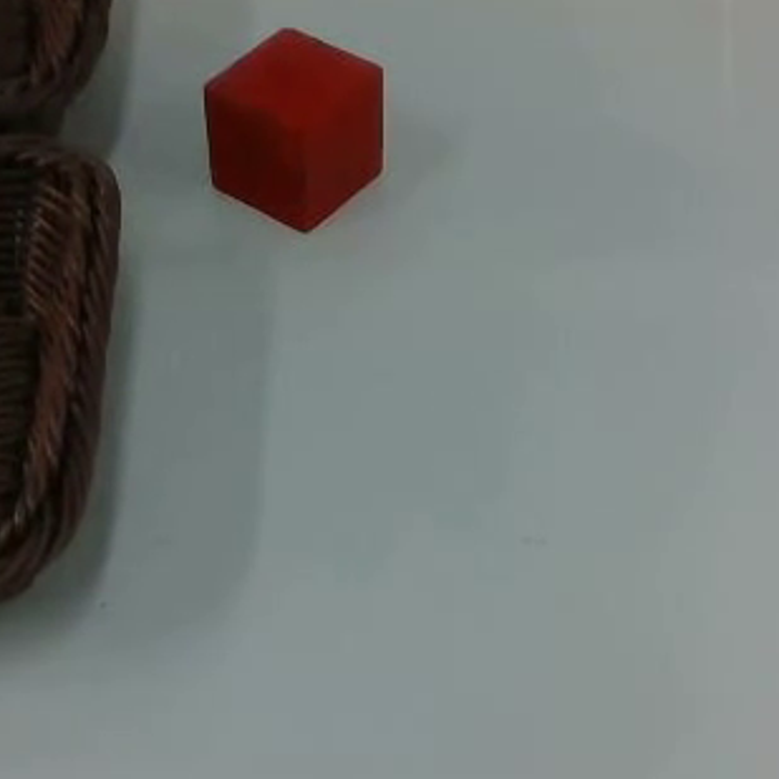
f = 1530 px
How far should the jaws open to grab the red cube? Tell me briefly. About 7.8 centimetres across.
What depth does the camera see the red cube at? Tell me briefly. Maybe 55.9 centimetres.
